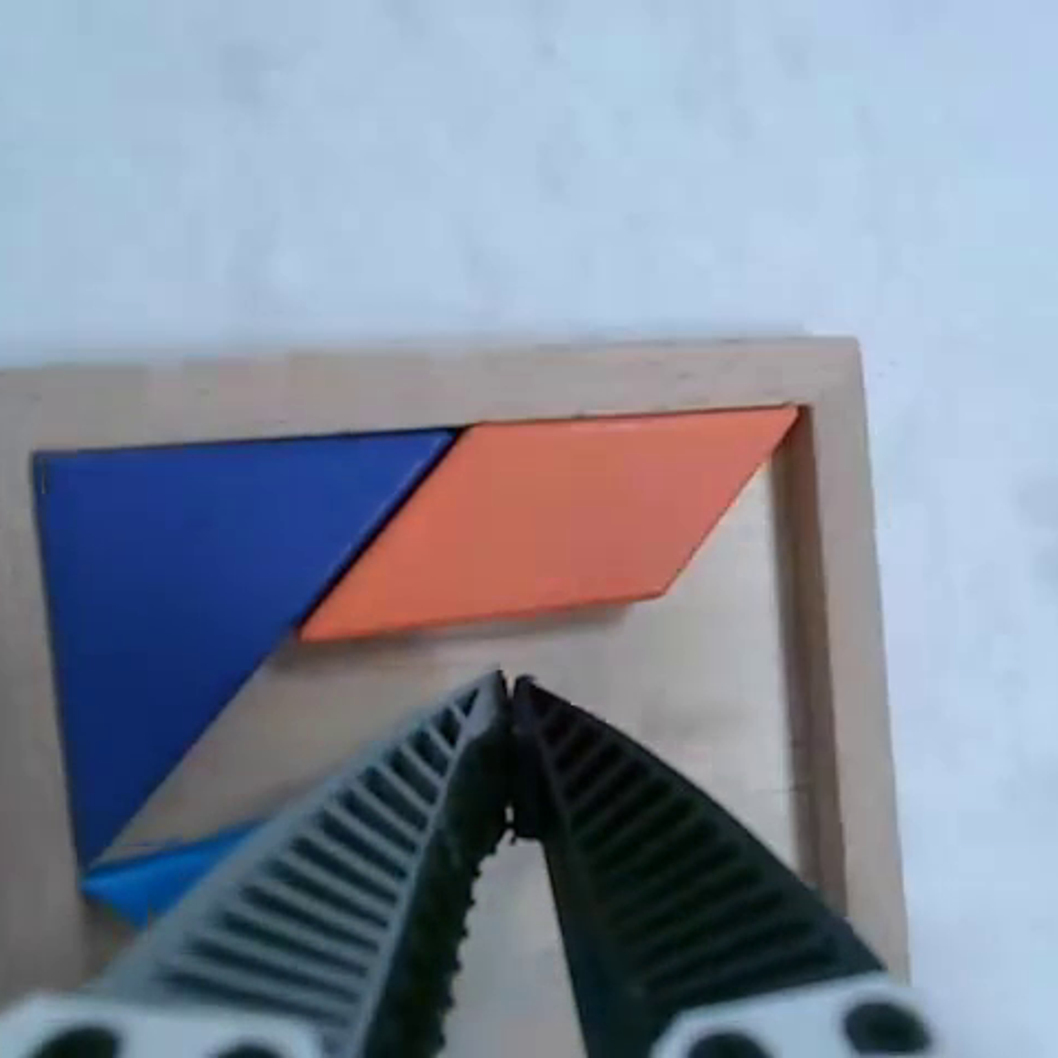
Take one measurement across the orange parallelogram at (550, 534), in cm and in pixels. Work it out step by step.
Real size ≈ 2.6 cm
Endpoints: (536, 421), (561, 611)
Size in pixels = √((561 - 536)² + (611 - 421)²) = 192 px
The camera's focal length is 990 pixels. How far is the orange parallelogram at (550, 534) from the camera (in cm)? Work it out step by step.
Distance from the camera = focal length · real size / size in pixels = 990 · 2.6 / 192 = 13.4 cm
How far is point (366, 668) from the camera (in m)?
0.133
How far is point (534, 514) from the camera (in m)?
0.132
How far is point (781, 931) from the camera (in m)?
0.085
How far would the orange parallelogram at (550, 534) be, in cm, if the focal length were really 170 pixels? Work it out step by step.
Distance from the camera = focal length · real size / size in pixels = 170 · 2.6 / 192 = 2.3 cm
